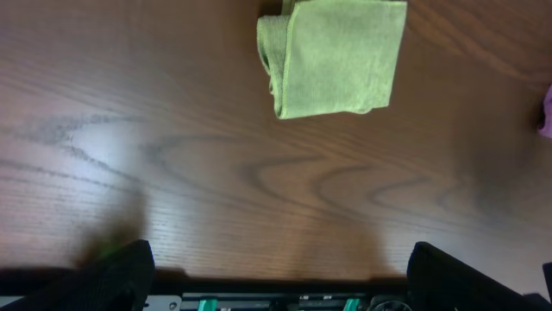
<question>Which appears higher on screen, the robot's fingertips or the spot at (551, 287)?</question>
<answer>The robot's fingertips.</answer>
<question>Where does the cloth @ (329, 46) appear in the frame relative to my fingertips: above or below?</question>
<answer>Above.</answer>
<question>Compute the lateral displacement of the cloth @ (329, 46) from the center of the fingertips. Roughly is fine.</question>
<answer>Right by 0.05 metres.</answer>
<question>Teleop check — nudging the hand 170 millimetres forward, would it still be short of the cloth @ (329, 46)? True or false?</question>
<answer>True.</answer>
